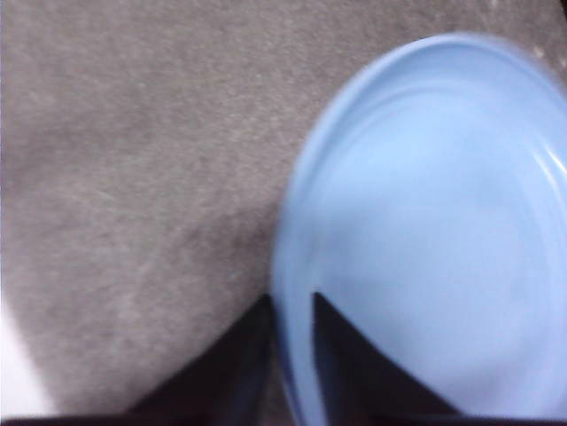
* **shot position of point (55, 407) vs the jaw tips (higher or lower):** lower
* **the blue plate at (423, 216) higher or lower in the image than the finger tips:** higher
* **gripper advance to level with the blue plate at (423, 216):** 4.4 cm
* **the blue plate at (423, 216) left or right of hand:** right
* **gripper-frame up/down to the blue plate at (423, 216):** up by 1.3 cm
